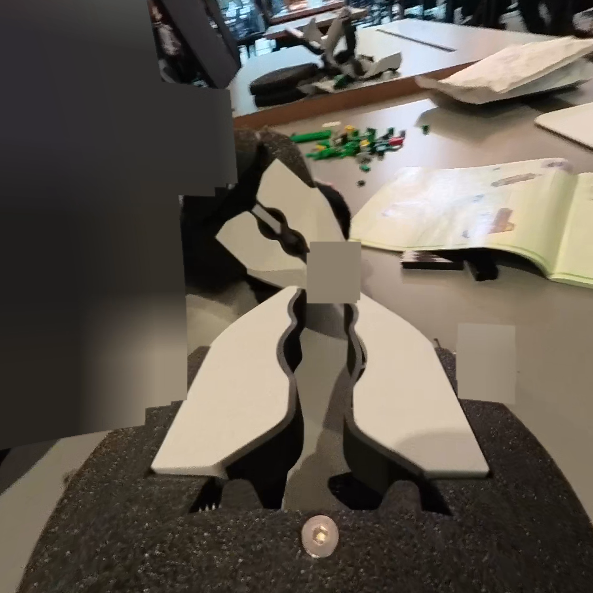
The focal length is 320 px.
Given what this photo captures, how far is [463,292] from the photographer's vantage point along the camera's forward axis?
0.233m

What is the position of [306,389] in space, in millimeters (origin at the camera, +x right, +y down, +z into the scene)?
(7, 61, 204)

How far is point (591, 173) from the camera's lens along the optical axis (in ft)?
0.993

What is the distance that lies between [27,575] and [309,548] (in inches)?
1.68

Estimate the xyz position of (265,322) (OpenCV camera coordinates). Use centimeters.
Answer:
(-1.0, 0.9, 10.5)

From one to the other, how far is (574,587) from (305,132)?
0.682 m

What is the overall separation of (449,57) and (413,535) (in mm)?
927

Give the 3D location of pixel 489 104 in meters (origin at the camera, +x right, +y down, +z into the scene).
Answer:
(0.319, -0.314, 0.519)

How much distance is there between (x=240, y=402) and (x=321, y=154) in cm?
49.4

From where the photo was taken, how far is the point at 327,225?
6.72 inches

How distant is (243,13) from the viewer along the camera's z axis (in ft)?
14.259

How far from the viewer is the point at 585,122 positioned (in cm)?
38.7

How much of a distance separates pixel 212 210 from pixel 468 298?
192 millimetres

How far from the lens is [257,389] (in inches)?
3.15

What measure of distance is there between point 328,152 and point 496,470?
1.667ft

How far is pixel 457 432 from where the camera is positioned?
6.5 centimetres

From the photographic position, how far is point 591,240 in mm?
236

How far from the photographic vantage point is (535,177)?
0.295 m
